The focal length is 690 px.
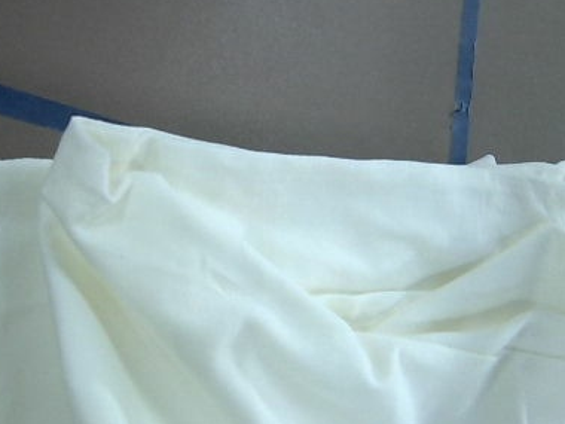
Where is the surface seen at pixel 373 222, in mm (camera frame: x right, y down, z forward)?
(35, 4, 270)

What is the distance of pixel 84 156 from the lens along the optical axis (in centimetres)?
21.3

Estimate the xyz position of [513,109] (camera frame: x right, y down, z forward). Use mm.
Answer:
(112, -50, 343)

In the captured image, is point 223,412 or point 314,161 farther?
point 314,161

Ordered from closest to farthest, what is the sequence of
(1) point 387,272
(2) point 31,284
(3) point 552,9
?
(2) point 31,284 → (1) point 387,272 → (3) point 552,9

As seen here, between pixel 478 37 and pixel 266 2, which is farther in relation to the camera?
pixel 478 37

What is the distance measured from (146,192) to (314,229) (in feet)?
0.22

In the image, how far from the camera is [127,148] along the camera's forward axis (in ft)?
0.73

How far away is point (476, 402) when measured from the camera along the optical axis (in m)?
0.29

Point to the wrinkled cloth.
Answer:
[329,369]

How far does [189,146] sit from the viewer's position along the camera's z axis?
235 mm

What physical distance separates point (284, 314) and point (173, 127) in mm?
79

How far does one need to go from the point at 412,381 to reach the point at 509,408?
5.3cm

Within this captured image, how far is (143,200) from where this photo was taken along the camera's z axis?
220 millimetres

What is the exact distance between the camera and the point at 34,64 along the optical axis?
23.1 cm

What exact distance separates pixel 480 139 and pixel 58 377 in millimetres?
218

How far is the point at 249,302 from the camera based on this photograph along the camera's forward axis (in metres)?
0.23

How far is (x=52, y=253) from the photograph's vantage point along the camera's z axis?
208 mm
